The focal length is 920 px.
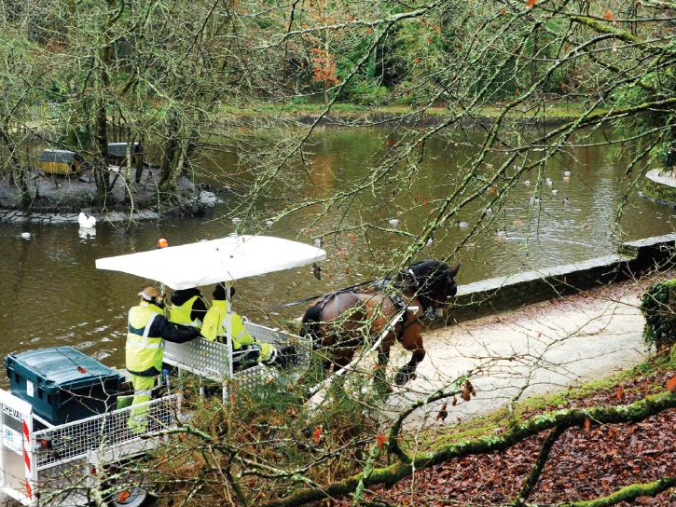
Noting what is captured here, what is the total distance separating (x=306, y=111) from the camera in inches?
1990

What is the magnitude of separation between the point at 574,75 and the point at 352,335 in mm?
5841

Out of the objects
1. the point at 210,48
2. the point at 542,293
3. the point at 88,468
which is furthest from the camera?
the point at 210,48

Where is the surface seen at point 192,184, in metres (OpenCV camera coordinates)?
(-4.66, -2.22, 29.37)

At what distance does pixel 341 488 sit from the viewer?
5.06m

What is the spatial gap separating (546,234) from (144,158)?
486 inches

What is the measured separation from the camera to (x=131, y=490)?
847cm

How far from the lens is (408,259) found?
6871mm

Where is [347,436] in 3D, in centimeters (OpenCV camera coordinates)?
(8, 166, 834)

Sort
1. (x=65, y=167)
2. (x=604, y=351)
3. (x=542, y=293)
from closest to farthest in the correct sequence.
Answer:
(x=604, y=351) < (x=542, y=293) < (x=65, y=167)

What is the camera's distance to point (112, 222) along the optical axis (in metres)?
26.1

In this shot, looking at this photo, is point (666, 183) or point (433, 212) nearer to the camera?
point (433, 212)

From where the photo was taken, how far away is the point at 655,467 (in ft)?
26.2

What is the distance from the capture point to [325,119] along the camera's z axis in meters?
49.4

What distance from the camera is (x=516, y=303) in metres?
15.3

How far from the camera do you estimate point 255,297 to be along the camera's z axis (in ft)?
61.9

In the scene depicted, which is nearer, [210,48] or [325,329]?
[325,329]

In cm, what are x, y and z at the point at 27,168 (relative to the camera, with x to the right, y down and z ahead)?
(-843, -232, 2475)

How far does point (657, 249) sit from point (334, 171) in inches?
732

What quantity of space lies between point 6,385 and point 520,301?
328 inches

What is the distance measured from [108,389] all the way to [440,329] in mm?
6487

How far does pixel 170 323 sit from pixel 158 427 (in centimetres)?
105

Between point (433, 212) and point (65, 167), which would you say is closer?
point (433, 212)
